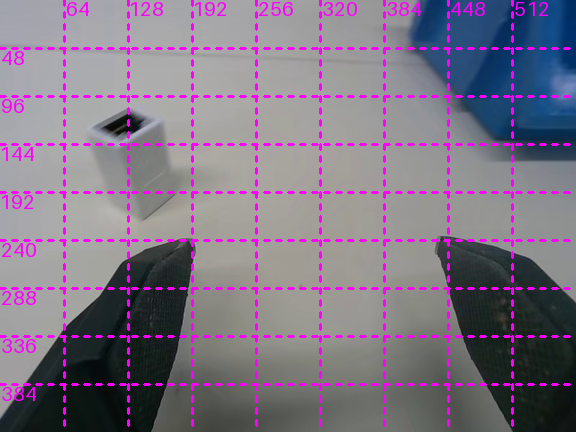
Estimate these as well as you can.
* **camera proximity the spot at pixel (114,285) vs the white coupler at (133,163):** The spot at pixel (114,285).
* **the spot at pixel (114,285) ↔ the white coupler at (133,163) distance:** 7.1 centimetres.
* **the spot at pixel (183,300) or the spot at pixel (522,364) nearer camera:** The spot at pixel (522,364).
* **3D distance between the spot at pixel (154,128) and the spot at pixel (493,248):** 11.5 centimetres.
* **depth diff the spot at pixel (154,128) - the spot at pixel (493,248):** 4.8 centimetres.
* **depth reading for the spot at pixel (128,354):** 6.3 centimetres.
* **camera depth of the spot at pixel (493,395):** 7.3 centimetres.
